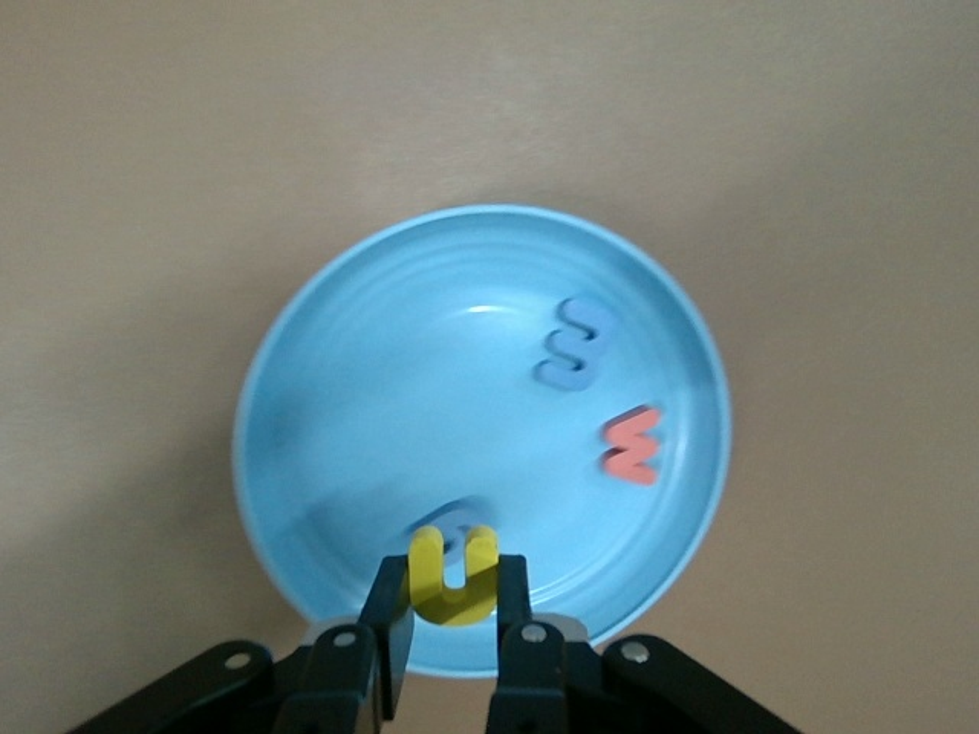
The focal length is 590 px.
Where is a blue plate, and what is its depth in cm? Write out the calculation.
Location: (344, 430)
Endpoints: (239, 400), (730, 438)
Size in the image = sqrt((730 - 239)**2 + (438 - 400)**2) = 492 px
Real size ~ 19.4 cm
Depth = focal length * real size / size in the image = 590 * 19.4 / 492 = 23.3 cm
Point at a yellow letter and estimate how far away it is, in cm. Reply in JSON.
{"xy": [455, 607], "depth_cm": 14.6}
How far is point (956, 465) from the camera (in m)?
0.30
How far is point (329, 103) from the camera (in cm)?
22.3
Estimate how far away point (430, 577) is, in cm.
14.8
